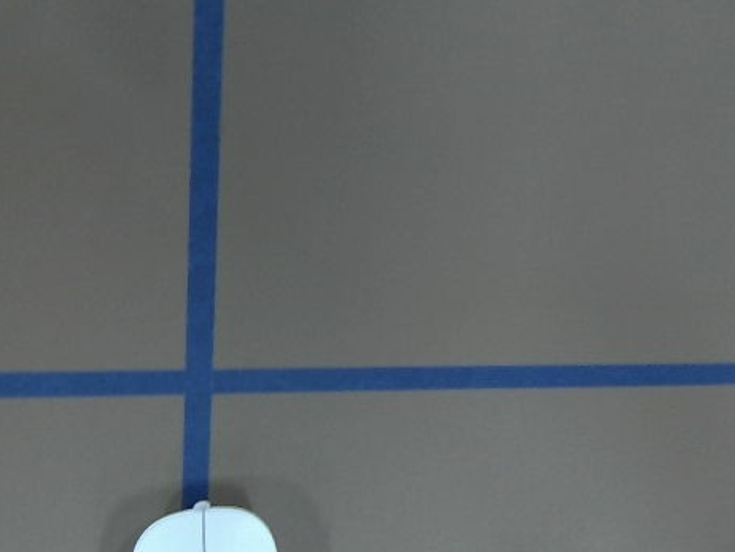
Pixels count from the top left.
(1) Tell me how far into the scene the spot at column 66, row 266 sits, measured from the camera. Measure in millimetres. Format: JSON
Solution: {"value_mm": 258}
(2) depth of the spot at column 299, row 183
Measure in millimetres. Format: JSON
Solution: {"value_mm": 267}
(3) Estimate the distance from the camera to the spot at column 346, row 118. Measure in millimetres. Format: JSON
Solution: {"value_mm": 264}
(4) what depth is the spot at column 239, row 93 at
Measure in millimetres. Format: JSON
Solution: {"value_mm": 254}
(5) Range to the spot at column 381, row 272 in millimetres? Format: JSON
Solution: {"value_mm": 282}
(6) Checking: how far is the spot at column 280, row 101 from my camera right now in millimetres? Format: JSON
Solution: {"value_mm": 258}
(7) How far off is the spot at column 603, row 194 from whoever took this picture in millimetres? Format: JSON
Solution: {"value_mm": 292}
